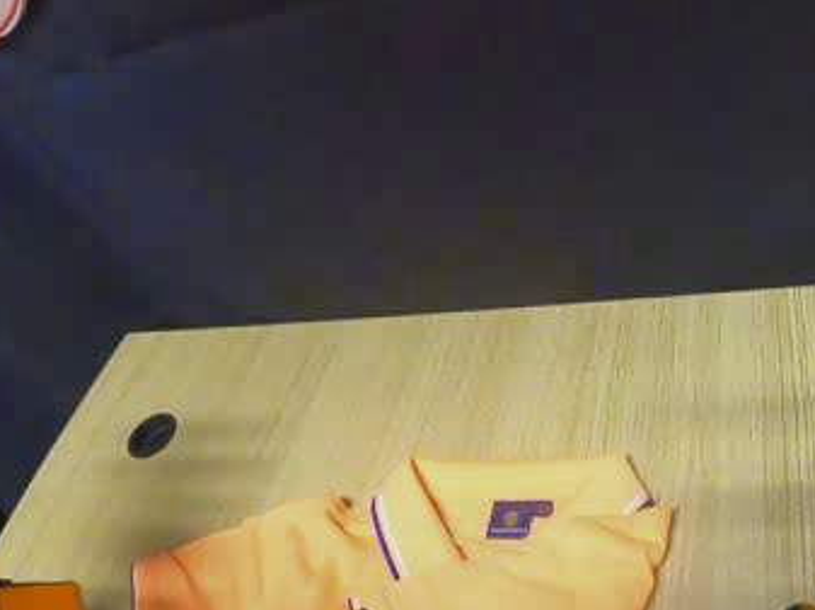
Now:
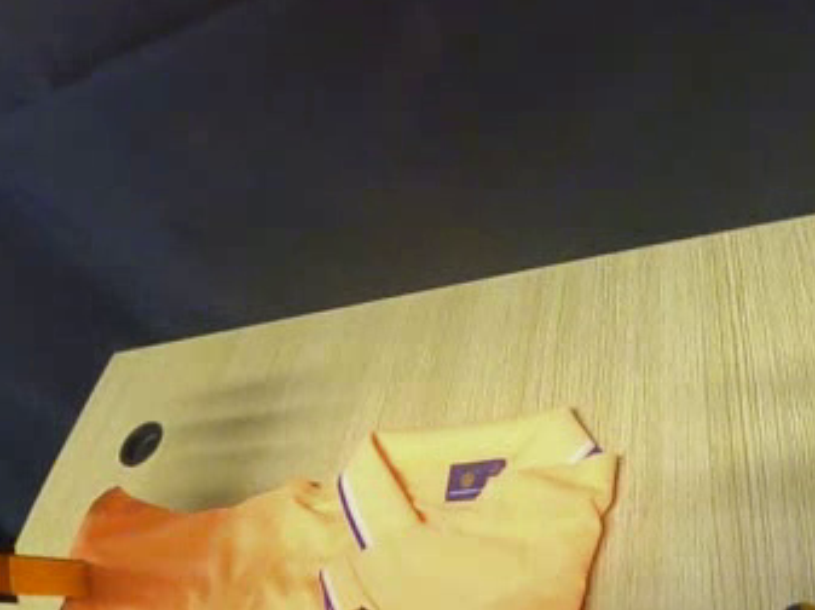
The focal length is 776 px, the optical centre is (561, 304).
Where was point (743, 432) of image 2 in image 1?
[797, 495]
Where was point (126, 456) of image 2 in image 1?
[135, 446]
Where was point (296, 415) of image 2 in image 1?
[326, 425]
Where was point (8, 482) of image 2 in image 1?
[2, 455]
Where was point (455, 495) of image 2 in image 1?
[498, 532]
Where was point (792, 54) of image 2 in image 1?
out of view
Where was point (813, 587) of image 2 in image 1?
out of view
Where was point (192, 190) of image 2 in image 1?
[243, 181]
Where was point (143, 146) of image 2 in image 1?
[199, 131]
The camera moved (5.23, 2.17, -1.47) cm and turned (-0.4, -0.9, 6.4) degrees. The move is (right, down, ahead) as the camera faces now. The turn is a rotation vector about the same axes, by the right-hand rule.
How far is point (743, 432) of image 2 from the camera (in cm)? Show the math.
In image 1: (797, 495)
Lens distortion: too large to triangulate
Depth ≈ 44.3 cm
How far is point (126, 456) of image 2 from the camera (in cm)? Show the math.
In image 1: (135, 446)
Lens distortion: too large to triangulate
Depth ≈ 64.1 cm
